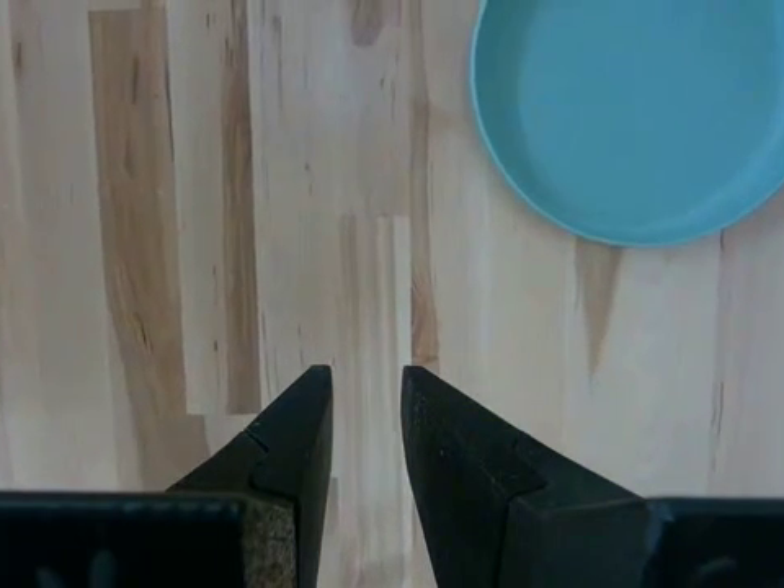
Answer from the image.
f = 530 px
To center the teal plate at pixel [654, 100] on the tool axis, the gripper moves 17.2 centimeters right and 6.0 centimeters up.
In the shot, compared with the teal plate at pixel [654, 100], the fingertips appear lower.
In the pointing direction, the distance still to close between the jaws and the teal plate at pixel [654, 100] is 21.6 centimeters.
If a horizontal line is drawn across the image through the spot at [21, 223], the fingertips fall below it.
